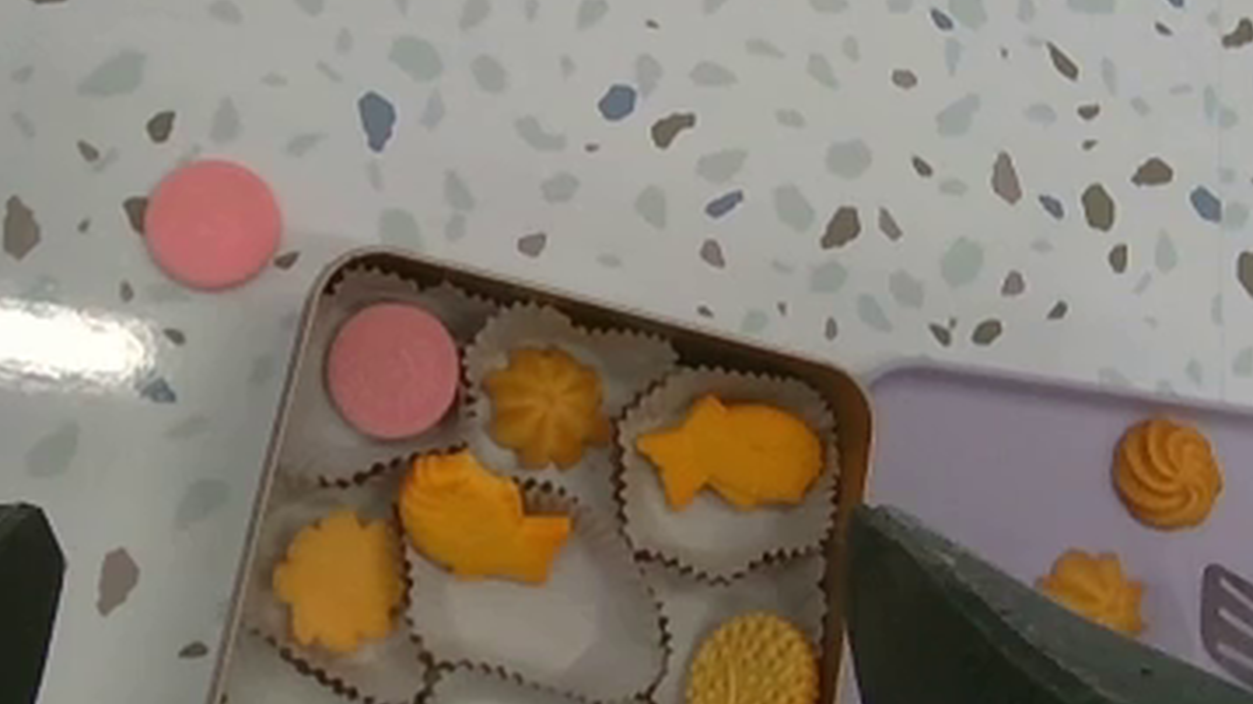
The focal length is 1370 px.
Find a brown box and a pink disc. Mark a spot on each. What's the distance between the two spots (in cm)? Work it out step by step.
Brown box: at (694, 344), depth ≈ 44.4 cm
Pink disc: at (393, 362), depth ≈ 44.0 cm
Gap across the image ≈ 9.7 cm
Depth gap = 44.4 - 44.0 = 0.4 cm
Straight-line distance = sqrt(gap across the image^2 + depth gap^2) = sqrt(9.7^2 + 0.4^2) = 9.7 cm
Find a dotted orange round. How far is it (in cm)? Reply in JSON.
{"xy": [750, 695], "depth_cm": 43.0}
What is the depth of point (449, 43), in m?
0.493
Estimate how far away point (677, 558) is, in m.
0.448
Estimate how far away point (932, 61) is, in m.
0.533
